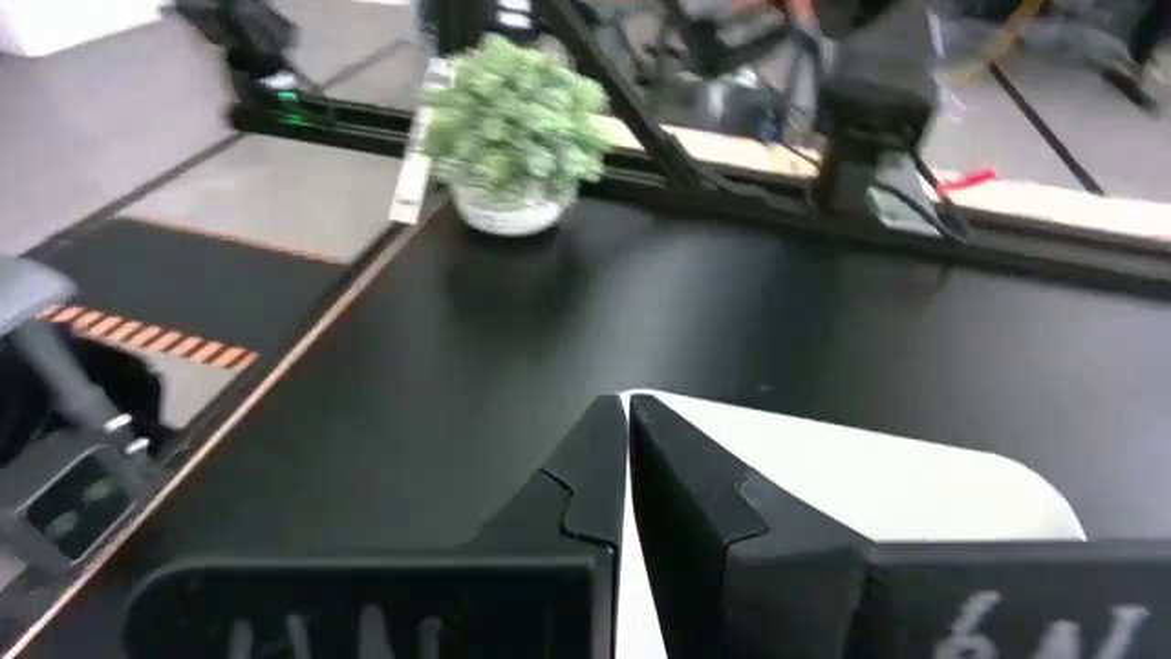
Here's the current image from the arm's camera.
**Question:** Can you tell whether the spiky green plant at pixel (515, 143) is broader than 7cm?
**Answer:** Yes

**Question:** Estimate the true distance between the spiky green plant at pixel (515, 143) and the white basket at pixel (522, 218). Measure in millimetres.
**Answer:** Looks like 74mm.

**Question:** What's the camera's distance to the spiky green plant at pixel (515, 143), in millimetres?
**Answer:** 478mm from the camera.

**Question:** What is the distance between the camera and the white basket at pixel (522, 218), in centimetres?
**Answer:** Estimated at 53.3cm.

